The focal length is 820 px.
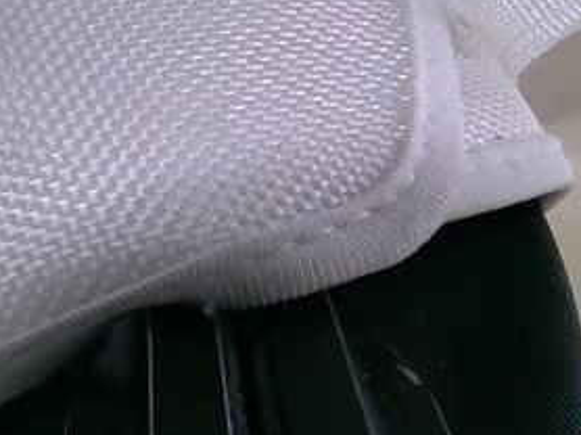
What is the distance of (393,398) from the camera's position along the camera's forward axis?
0.223 feet

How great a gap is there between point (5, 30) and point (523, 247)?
6.5 cm

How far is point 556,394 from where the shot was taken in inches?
4.01

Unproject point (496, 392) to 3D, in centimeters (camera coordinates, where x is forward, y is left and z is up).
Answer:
(9.9, -2.3, -2.0)

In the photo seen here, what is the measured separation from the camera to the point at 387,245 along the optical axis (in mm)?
78

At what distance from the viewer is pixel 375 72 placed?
81mm

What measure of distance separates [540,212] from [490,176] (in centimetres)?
1.4

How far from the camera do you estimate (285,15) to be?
0.08 m

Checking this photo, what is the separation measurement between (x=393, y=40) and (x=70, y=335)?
4.4 cm

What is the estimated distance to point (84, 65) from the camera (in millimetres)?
75

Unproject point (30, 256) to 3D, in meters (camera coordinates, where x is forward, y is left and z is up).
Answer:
(0.072, 0.023, -0.004)

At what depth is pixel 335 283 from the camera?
7.6cm

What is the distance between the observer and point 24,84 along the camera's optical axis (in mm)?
75

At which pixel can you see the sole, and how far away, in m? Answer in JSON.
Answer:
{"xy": [498, 379], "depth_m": 0.100}
